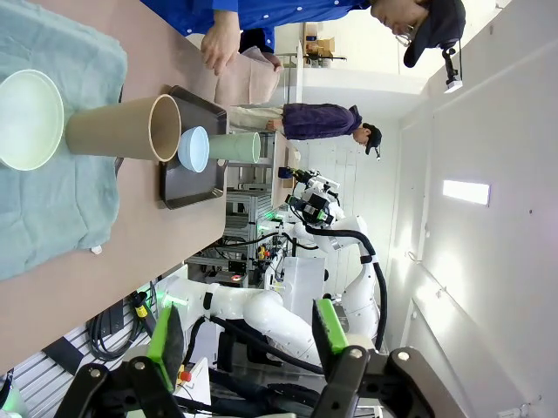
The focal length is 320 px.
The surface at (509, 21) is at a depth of 168.5 cm.
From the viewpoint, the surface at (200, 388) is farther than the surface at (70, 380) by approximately 55.5 cm.
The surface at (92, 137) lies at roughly 36.9 cm from the camera.
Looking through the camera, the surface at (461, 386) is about 209.3 cm away.
